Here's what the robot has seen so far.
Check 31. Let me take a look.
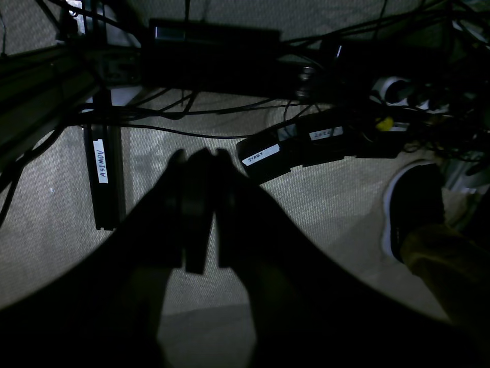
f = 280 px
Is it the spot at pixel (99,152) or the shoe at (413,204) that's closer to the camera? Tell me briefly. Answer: It's the spot at pixel (99,152).
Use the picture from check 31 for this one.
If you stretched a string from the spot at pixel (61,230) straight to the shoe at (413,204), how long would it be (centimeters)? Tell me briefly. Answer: approx 78.4 cm
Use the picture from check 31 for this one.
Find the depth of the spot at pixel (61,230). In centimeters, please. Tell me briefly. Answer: The depth is 60.2 cm.
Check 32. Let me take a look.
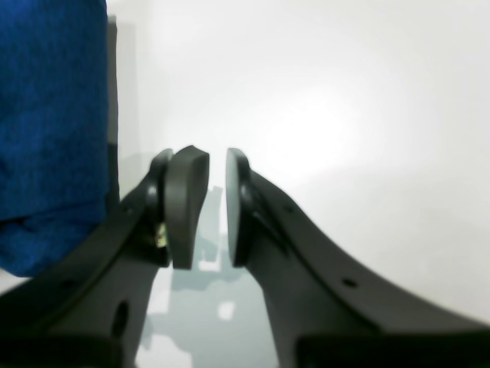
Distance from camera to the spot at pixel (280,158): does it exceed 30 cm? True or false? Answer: False
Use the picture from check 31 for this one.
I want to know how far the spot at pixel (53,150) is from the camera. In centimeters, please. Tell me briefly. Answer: I'd say 51.0 cm.
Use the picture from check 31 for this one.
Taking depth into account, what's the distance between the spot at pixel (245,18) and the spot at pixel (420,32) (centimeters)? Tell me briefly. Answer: Best guess: 28.8 cm.
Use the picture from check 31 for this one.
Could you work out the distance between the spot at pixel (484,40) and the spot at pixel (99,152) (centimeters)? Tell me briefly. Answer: They're about 65.5 cm apart.
